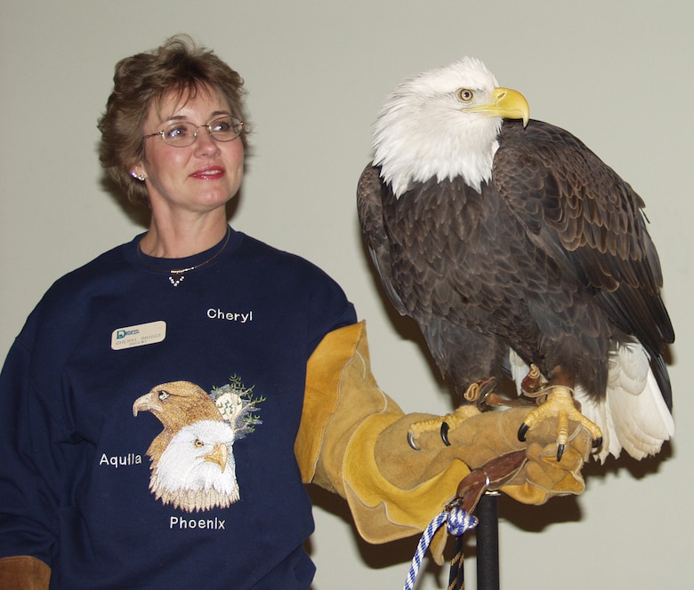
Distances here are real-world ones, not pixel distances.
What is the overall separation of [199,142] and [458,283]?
829 mm

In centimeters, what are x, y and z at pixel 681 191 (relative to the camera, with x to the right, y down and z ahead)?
(123, -38, 297)

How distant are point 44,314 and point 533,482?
1395mm

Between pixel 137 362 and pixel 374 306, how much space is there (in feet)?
4.27

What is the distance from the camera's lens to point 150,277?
2.27 m

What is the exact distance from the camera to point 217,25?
133 inches

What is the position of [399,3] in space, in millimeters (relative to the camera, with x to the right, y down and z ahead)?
(207, -1158, 3201)

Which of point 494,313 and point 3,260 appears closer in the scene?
point 494,313

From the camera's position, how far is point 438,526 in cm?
182

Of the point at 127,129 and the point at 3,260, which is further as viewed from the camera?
the point at 3,260

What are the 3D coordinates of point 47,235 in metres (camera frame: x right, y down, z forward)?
(-1.29, -0.25, 3.46)

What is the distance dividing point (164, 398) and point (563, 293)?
1145 millimetres

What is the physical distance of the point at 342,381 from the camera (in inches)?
86.8

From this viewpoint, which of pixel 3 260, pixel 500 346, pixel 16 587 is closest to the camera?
pixel 16 587

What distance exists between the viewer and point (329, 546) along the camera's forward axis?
3268mm

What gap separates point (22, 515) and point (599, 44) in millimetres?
2535

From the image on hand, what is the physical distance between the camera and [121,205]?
347cm

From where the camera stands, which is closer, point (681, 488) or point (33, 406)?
point (33, 406)

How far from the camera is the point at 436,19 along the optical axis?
10.4ft

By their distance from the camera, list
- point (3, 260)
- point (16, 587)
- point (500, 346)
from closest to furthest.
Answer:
point (16, 587), point (500, 346), point (3, 260)

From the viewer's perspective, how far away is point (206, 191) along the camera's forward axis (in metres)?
2.23

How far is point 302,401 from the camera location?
2.21 meters

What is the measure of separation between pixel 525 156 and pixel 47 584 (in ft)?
5.63
